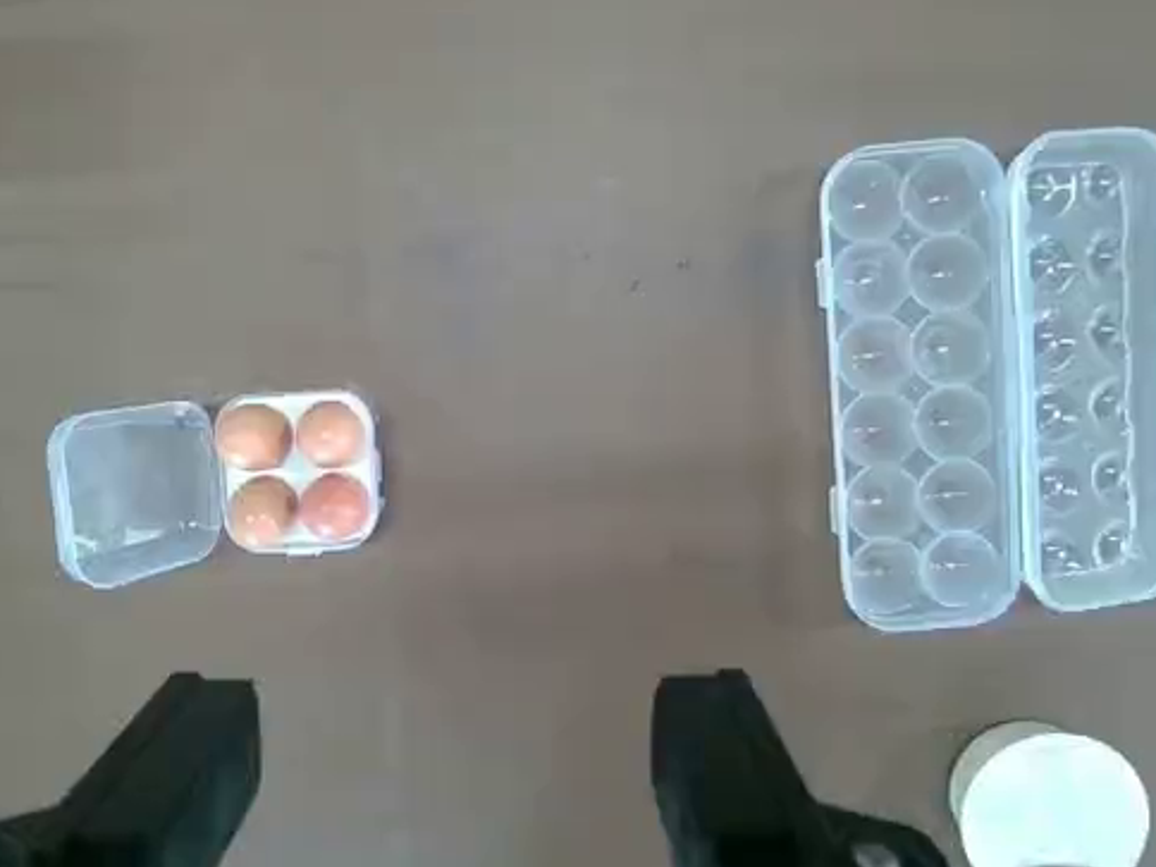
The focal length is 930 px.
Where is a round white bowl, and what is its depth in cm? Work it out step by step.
Location: (1044, 803)
Endpoints: (955, 818), (1146, 787)
Size in pixels = √((1146 - 955)² + (818 - 787)²) = 193 px
Physical size ≈ 12.3 cm
Depth = focal length · physical size / size in pixels = 930 · 12.3 / 193 = 59.3 cm
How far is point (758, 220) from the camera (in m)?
0.60
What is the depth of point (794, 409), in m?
0.61
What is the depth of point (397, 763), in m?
0.64
